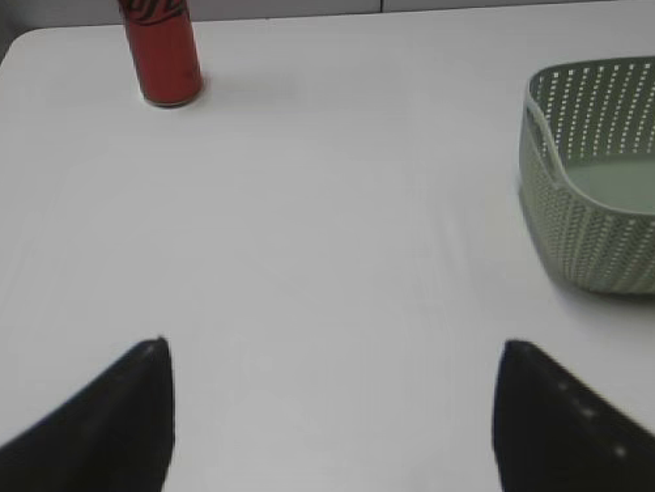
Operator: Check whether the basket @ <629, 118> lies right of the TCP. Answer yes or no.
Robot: Yes
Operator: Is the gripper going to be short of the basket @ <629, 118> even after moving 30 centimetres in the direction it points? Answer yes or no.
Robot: Yes
